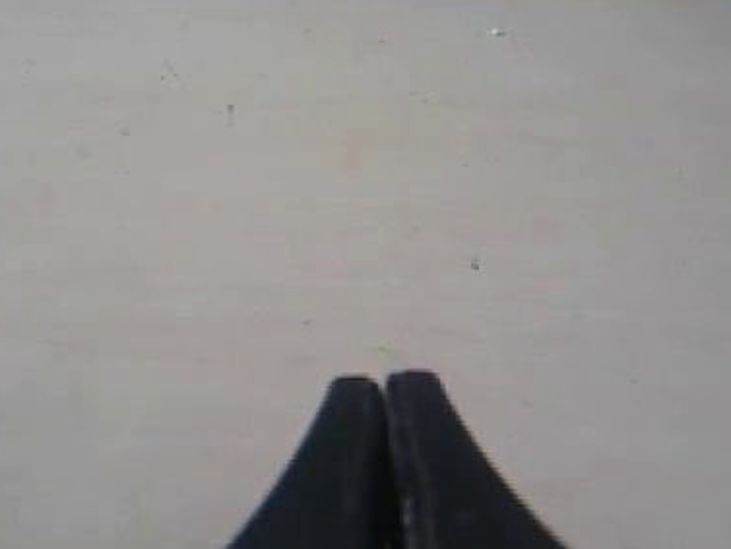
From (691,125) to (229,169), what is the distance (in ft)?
0.84

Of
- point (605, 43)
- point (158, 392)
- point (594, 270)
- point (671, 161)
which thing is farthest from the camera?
point (605, 43)

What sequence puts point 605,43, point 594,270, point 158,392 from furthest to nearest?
point 605,43 > point 594,270 > point 158,392

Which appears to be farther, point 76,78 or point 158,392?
point 76,78

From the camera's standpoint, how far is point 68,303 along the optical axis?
406 millimetres

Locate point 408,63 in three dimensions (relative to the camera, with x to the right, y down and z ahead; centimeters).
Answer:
(2.6, -13.1, 58.3)

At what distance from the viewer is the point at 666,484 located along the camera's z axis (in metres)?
0.34

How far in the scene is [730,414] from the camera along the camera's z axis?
36.1 centimetres

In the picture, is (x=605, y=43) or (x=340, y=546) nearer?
(x=340, y=546)

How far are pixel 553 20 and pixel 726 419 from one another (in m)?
0.36

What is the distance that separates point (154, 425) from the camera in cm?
35.5

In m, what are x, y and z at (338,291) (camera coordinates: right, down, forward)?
(-0.012, 0.007, 0.413)

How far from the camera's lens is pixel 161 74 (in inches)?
22.38

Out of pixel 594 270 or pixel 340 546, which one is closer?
pixel 340 546

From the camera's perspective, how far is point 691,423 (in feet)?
1.17

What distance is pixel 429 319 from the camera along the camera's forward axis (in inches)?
15.76

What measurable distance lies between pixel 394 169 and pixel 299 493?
1.334 feet

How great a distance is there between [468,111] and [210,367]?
23.6 centimetres

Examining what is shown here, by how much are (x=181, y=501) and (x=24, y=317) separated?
4.74 inches

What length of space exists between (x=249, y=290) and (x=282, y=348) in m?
0.04

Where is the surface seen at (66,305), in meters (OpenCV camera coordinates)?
(-0.125, 0.013, 0.405)

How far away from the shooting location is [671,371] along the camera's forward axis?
377 mm

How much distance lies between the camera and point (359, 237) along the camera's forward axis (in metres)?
0.44
